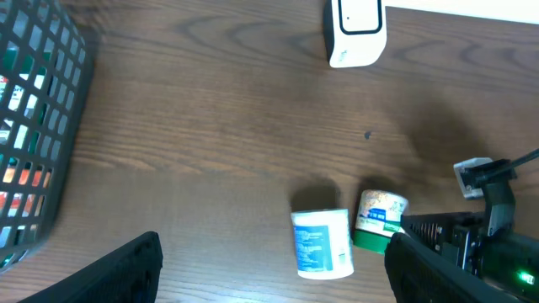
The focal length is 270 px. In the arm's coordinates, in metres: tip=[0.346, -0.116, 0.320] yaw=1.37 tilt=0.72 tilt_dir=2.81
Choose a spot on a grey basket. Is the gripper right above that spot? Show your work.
Grey basket: pixel (45, 51)
Where the gripper would land: (244, 227)
Offset right in the picture ≈ -0.256 m
Offset up in the picture ≈ 0.208 m
Picture right, in the arm's axes = (cos(yaw), sin(yaw)) = (cos(1.37), sin(1.37)) = (0.199, 0.980)
Picture up, in the arm's axes = (-sin(yaw), cos(yaw)) = (-0.980, 0.199)
Move = offset right × picture right + offset up × picture up = -0.256 × (0.199, 0.980) + 0.208 × (-0.980, 0.199) = (-0.255, -0.209) m
Goal = tip + move = (0.346, -0.116) + (-0.255, -0.209) = (0.091, -0.325) m
Distance to move = √((-0.255)² + (-0.209)²) = 0.330 m
Lined up (within 0.02 m)? 0.330 ≥ 0.02, so no
